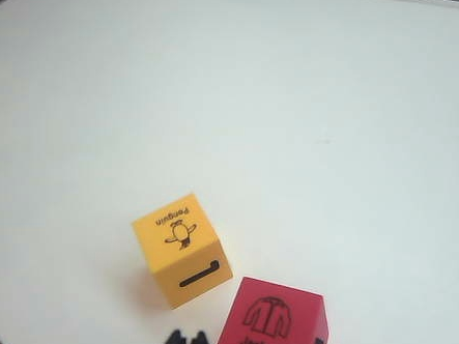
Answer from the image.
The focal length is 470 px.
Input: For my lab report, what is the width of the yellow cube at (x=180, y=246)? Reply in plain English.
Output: A gripper closing on the yellow cube at (x=180, y=246) needs an opening of about 2 in.
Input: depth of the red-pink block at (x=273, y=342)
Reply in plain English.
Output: Seen from the camera, the red-pink block at (x=273, y=342) lies at a depth of 10 in.
